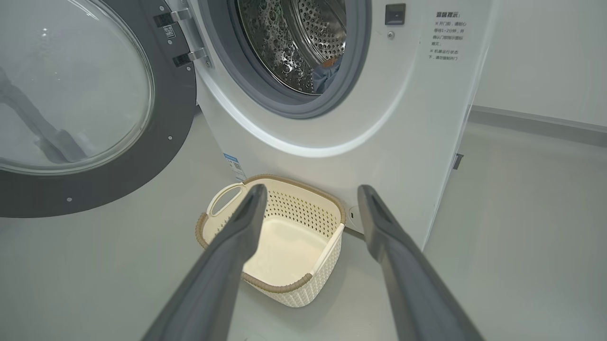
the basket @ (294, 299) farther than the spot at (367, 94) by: 3.1 inches
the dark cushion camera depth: Not in this picture
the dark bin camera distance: Not in frame
